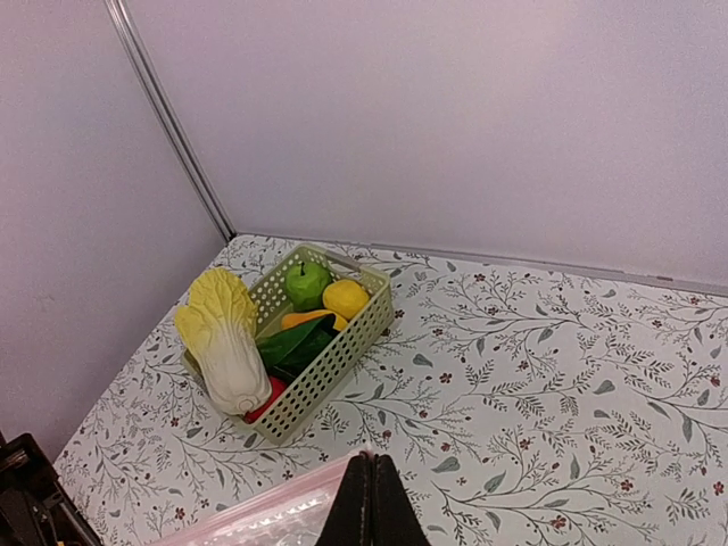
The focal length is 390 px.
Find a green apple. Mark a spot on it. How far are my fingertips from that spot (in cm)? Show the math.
Where the fingertips would meet: pixel (370, 469), depth ≈ 9.3 cm
Green apple: pixel (307, 279), depth ≈ 62.7 cm
Ahead = object depth - fingertip depth = 62.7 - 9.3 = 53.4 cm
Right of the fingertips ≈ -9.5 cm
Down from the fingertips ≈ -3.9 cm
Straight-line distance = √(ahead² + right² + down²) = √(53.4² + (-9.5)² + (-3.9)²) = 54.4 cm
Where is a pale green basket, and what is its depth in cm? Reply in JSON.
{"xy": [304, 395], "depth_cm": 49.0}
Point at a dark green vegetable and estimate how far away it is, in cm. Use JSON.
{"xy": [289, 349], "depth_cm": 49.1}
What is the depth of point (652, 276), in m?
0.514
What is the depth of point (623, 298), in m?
0.505
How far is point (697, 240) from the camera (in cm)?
44.3
